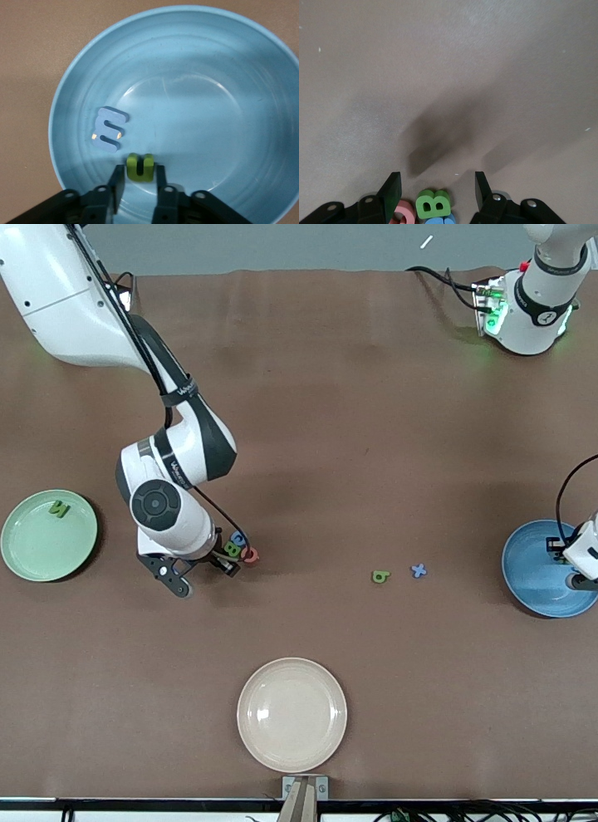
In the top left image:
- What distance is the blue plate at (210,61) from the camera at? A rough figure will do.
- 0.14 meters
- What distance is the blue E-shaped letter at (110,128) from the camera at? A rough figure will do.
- 0.15 meters
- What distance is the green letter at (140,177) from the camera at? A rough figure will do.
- 0.16 meters
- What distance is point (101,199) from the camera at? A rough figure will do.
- 0.11 meters
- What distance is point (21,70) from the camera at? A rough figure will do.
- 0.15 meters
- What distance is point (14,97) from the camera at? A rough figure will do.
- 0.16 meters
